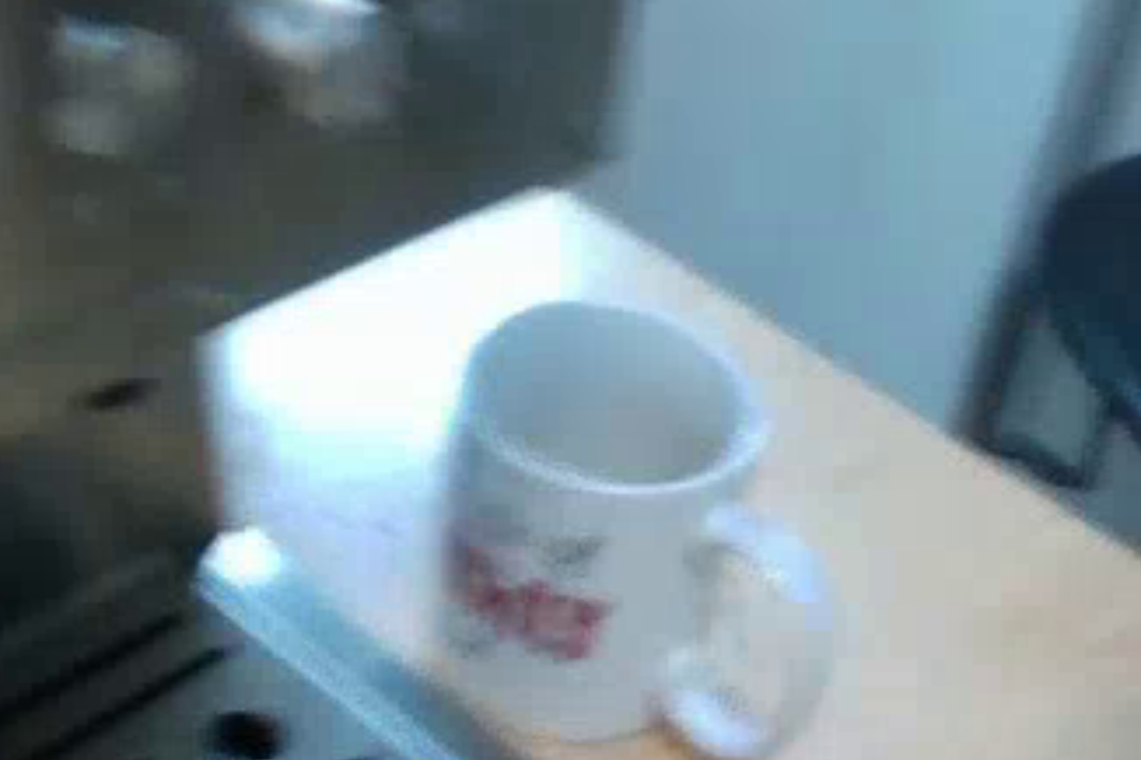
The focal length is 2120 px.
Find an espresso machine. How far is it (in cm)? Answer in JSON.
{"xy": [68, 29], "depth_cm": 26.6}
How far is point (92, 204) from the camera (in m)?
0.28
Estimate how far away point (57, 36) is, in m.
0.27
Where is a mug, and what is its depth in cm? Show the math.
Location: (614, 439)
Endpoints: (612, 737), (676, 322)
Apparent size = sqrt((676 - 612)^2 + (737 - 322)^2) = 420 px
True size ≈ 11.5 cm
Depth = focal length * true size / apparent size = 2120 * 11.5 / 420 = 58.0 cm
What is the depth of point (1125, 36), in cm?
130.6
